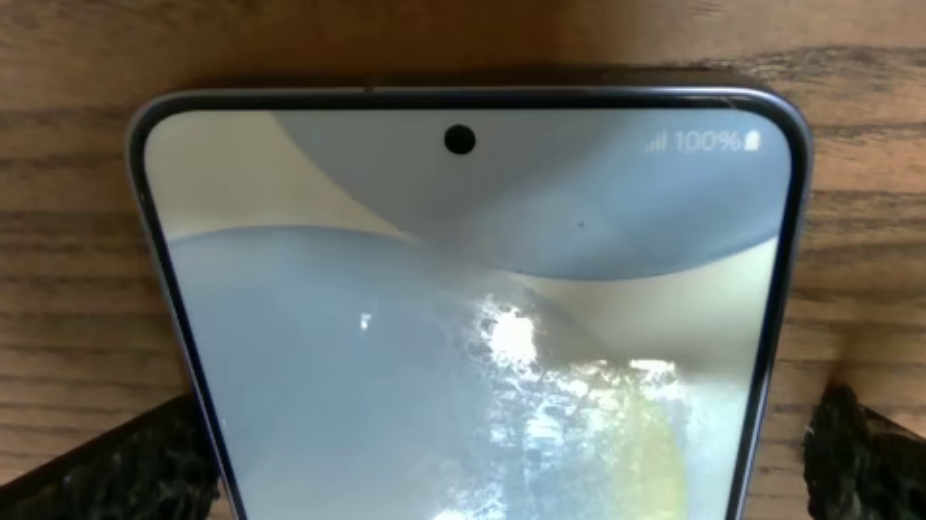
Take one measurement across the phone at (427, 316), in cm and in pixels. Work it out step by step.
Real size ≈ 8.0 cm
Edges: (174, 316), (780, 316)
Size in pixels = 780 - 174 = 606 px
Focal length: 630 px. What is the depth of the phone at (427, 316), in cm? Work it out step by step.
Distance from the camera = focal length · real size / size in pixels = 630 · 8.0 / 606 = 8.3 cm
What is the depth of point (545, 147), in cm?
7.2
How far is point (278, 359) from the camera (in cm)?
8.5
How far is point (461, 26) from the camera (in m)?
0.070
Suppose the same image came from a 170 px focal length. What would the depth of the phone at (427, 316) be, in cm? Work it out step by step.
Distance from the camera = focal length · real size / size in pixels = 170 · 8.0 / 606 = 2.2 cm
